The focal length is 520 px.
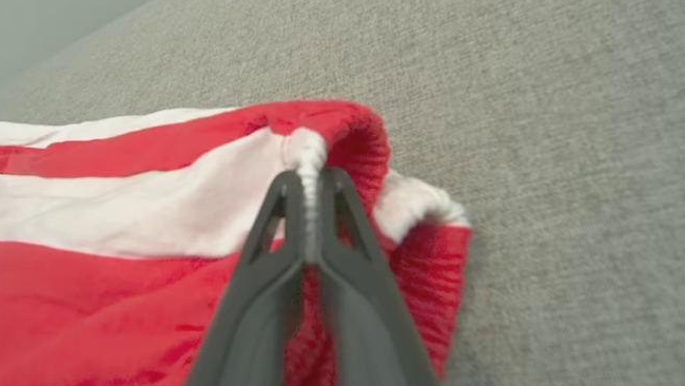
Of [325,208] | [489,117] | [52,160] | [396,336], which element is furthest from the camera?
[52,160]

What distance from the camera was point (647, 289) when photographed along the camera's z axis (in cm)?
9.9

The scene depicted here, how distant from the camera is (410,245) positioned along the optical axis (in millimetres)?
115

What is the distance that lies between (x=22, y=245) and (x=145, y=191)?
0.059 metres

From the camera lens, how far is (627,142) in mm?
114

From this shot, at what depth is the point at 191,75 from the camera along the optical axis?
0.216 metres

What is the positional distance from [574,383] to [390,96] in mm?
86

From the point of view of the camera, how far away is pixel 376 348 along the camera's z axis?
67 mm

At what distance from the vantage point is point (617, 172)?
0.112 metres

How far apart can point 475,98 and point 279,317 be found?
88 mm

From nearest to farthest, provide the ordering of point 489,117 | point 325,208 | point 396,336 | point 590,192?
point 396,336 < point 325,208 < point 590,192 < point 489,117

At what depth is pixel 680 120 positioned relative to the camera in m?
0.111

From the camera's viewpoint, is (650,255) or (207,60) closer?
(650,255)

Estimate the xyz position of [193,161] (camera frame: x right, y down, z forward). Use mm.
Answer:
(-42, -9, 143)

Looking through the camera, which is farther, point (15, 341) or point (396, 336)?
point (15, 341)

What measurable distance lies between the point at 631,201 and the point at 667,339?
27 millimetres

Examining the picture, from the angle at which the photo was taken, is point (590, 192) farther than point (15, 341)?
No

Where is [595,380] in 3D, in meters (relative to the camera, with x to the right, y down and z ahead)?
(0.043, 0.032, 0.095)

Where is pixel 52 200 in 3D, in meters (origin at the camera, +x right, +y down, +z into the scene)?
(-0.102, 0.003, 0.175)

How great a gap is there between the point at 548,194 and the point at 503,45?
0.049 m

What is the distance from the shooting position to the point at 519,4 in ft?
0.491

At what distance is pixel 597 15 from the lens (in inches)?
5.32
